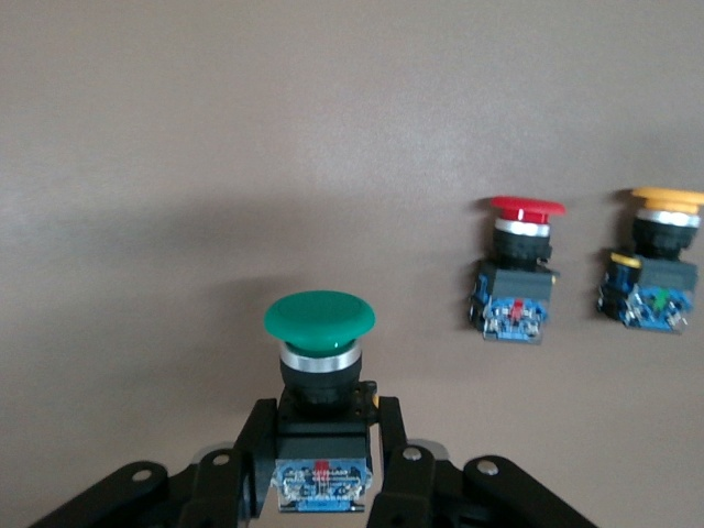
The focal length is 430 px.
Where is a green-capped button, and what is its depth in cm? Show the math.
Position in the image: (319, 321)
Edge pixels: (264, 323), (373, 323)
Size in the image = 373 - 264 = 109 px
Actual size ≈ 3.6 cm
Depth = focal length × actual size / size in the image = 430 × 3.6 / 109 = 14.2 cm
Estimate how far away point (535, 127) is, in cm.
23.7
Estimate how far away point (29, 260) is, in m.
0.240
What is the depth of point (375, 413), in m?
0.149
